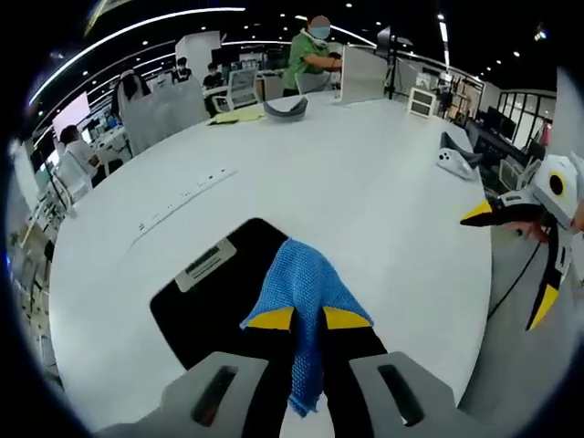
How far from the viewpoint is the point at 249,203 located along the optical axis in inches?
13.51

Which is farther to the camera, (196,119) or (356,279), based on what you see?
(196,119)

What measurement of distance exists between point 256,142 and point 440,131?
958 millimetres

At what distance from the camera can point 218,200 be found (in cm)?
35.2

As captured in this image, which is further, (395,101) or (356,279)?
(395,101)

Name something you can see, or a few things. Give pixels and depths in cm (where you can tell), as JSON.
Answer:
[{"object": "dark flat mirror", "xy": [211, 297]}, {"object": "long white strip", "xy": [182, 199], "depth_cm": 35.7}, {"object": "blue cleaning cloth", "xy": [306, 291], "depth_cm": 11.5}, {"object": "round white table", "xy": [365, 201], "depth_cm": 34.6}]

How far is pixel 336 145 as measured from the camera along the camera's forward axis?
0.51m

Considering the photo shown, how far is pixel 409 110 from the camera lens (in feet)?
3.20

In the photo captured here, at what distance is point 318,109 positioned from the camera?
829mm

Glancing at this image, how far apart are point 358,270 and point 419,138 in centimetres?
68.8

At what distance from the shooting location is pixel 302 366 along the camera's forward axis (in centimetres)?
8.9

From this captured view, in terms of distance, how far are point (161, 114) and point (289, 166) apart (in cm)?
87.9

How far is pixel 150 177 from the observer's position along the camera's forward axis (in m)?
0.44

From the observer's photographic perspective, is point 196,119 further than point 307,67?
No

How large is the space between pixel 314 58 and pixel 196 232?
1.46 meters

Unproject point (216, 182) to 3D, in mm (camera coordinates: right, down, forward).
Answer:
(-190, -89, 392)

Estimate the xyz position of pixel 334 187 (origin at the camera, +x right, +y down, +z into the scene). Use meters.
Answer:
(0.063, -0.071, 0.373)

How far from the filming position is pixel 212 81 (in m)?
2.81
